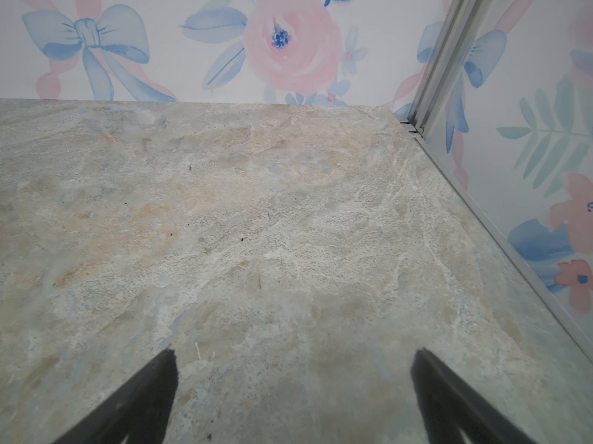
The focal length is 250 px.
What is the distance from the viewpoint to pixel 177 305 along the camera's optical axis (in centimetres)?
18.4

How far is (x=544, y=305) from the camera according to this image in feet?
0.685

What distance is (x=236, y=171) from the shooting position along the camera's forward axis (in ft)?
0.944

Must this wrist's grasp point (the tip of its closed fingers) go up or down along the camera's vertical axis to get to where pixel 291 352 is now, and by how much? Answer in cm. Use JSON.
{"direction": "down", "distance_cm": 3.3}

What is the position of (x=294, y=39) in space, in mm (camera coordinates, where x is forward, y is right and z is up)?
(360, -3, 247)

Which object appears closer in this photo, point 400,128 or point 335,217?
point 335,217

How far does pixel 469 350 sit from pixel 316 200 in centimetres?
17.4

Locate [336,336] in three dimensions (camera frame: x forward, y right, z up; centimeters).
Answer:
(17.9, 2.8, -7.7)

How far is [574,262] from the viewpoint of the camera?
0.827 ft

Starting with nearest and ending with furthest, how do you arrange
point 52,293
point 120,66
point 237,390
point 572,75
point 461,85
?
point 237,390, point 52,293, point 572,75, point 120,66, point 461,85

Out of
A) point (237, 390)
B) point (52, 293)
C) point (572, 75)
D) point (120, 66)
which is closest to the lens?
point (237, 390)

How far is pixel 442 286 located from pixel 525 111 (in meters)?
0.238

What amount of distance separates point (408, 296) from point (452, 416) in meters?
0.139

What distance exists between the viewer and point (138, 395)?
0.072 meters

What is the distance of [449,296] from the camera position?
0.207m

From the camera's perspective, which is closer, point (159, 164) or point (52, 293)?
point (52, 293)

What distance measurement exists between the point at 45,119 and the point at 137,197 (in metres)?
0.211

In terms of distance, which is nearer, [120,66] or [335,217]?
[335,217]

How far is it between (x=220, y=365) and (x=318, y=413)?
6.6 centimetres

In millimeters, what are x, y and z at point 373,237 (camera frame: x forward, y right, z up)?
(241, 74, -14)

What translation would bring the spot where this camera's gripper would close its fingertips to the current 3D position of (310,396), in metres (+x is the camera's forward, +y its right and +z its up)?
(0.060, 0.010, -0.051)

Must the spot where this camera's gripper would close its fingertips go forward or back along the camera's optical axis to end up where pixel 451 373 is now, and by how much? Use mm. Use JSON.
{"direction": "back", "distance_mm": 18}

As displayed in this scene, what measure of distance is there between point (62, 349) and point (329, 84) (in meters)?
0.428

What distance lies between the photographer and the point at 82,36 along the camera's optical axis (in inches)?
12.88

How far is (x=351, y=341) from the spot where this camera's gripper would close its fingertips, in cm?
9.7

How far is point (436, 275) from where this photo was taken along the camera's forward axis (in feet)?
0.717

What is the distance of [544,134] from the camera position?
0.895ft
